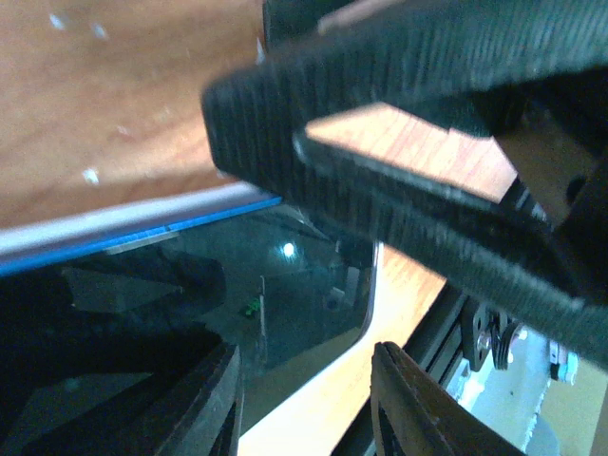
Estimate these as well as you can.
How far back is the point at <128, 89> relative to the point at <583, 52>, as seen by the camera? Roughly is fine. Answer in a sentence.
The depth offset of the point at <128, 89> relative to the point at <583, 52> is 0.05 meters.
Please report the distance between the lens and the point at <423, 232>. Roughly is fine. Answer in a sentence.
In this image, the depth of the point at <423, 232> is roughly 0.06 meters.
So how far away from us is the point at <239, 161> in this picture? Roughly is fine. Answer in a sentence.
Seen from the camera, the point at <239, 161> lies at a depth of 0.06 meters.
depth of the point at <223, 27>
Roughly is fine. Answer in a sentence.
The point at <223, 27> sits 0.10 meters from the camera.
